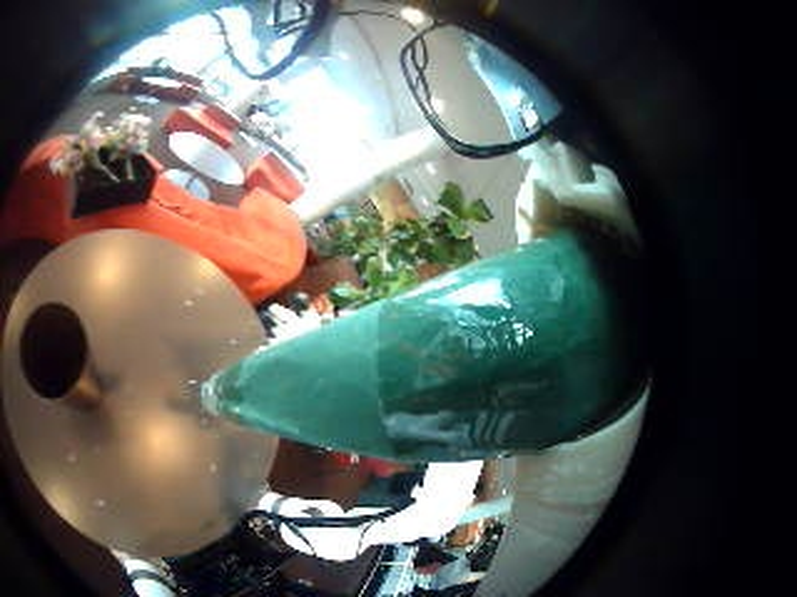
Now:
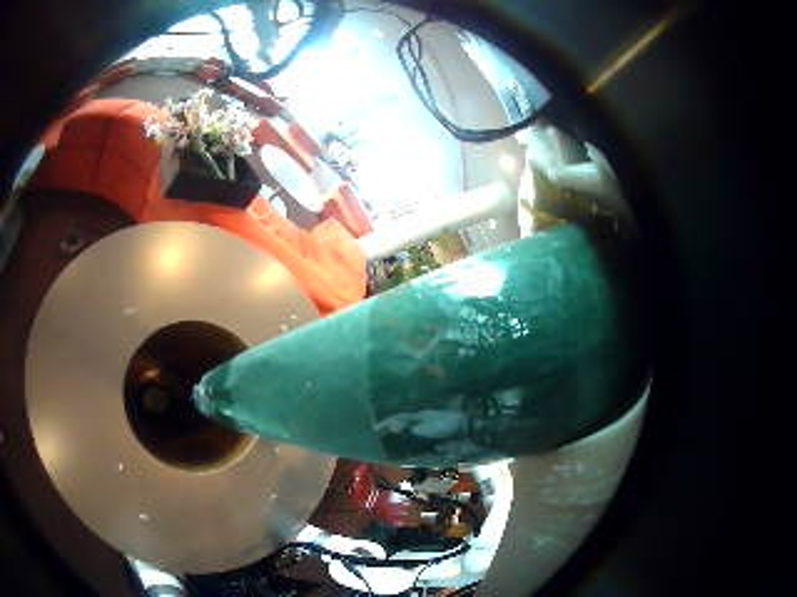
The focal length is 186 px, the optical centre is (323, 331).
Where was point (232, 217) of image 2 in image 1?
[135, 214]
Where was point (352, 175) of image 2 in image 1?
[279, 142]
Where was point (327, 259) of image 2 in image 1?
[256, 231]
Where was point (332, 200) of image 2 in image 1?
[257, 170]
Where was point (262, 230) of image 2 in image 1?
[172, 217]
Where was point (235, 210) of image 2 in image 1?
[136, 206]
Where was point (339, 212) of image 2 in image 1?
[267, 181]
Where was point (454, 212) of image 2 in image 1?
[390, 160]
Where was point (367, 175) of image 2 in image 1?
[295, 139]
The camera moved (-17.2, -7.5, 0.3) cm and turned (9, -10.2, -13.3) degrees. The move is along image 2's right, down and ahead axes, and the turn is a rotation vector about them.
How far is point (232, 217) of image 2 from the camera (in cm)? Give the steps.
Same point in image 1: (135, 214)
Lens distortion: too large to triangulate
Estimated depth ≈ 64.1 cm
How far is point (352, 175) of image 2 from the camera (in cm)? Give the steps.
Same point in image 1: (279, 142)
Lens distortion: too large to triangulate
Estimated depth ≈ 439.1 cm
